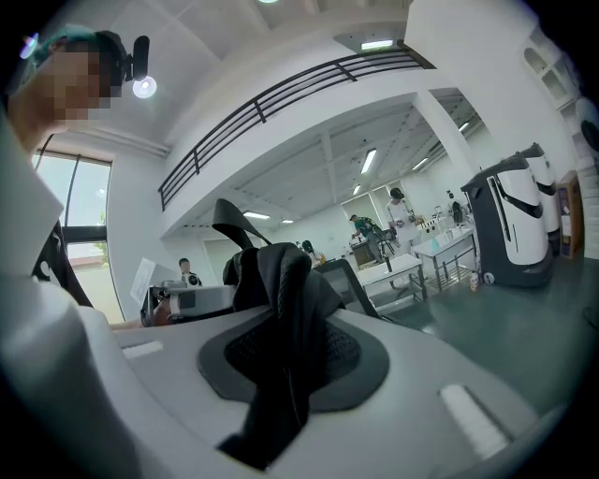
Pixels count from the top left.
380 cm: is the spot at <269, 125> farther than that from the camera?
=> no
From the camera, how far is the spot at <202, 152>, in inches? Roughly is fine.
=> roughly 92 in
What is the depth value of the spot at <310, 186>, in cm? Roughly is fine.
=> roughly 409 cm
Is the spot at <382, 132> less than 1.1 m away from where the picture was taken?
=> no
